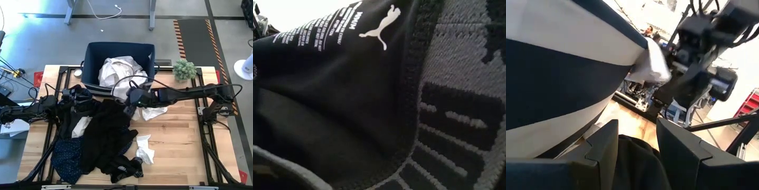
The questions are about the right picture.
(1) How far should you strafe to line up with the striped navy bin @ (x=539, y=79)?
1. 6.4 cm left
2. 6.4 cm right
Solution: 1.
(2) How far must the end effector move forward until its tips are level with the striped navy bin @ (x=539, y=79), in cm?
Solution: 1.5 cm
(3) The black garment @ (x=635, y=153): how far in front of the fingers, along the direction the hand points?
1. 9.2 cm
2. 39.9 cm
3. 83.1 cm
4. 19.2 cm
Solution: 1.
